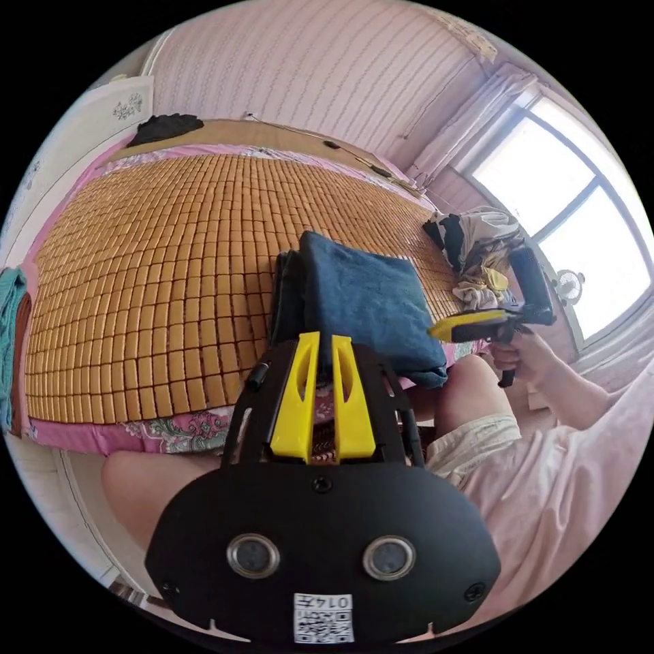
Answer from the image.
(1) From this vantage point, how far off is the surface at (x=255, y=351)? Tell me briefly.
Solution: 27.3 centimetres from the camera.
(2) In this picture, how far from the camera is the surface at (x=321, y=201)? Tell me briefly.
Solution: Close to 54.5 centimetres.
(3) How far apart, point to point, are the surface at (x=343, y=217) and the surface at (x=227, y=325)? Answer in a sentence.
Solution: I'd say 49.8 centimetres.
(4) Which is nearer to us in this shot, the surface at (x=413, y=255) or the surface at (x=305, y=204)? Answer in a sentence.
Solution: The surface at (x=305, y=204) is in front.
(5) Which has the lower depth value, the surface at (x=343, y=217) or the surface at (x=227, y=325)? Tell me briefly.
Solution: Going with the surface at (x=227, y=325).
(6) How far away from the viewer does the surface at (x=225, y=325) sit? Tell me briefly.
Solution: Looks like 26.8 centimetres.
